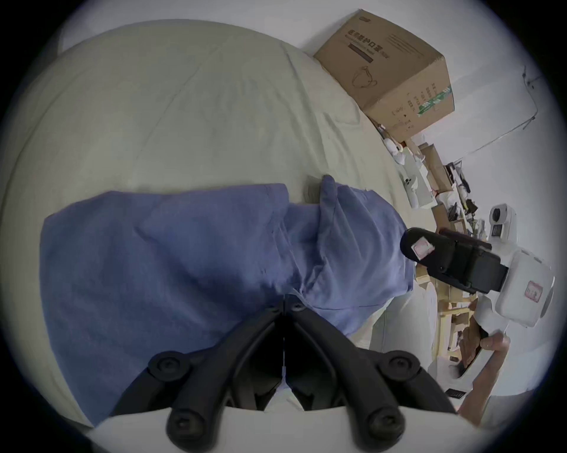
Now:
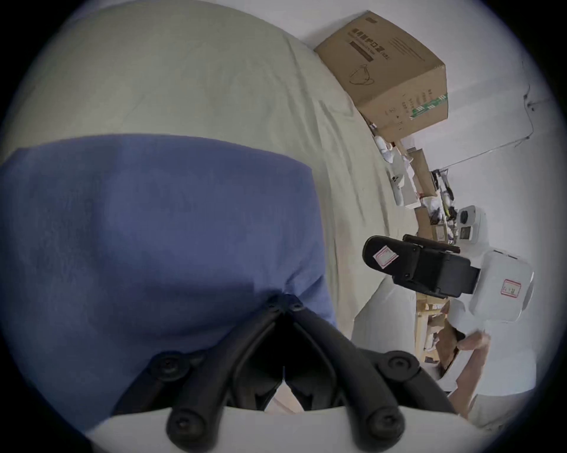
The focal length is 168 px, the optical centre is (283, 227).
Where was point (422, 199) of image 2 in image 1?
[438, 196]
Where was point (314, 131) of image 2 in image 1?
[319, 148]
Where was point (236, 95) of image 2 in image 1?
[238, 124]
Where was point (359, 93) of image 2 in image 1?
[364, 97]
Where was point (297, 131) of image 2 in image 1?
[301, 151]
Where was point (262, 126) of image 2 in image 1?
[266, 152]
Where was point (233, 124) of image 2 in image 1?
[238, 156]
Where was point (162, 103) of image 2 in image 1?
[168, 143]
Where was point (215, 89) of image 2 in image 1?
[217, 120]
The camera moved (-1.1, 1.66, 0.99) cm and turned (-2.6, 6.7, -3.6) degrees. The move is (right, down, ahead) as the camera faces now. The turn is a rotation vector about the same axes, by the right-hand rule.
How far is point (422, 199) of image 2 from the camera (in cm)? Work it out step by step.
Match in image 1: (438, 196)
Lens distortion: too large to triangulate
Estimated depth ≈ 119.7 cm
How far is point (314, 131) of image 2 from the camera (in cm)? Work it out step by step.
Match in image 1: (319, 148)
Lens distortion: too large to triangulate
Estimated depth ≈ 22.6 cm
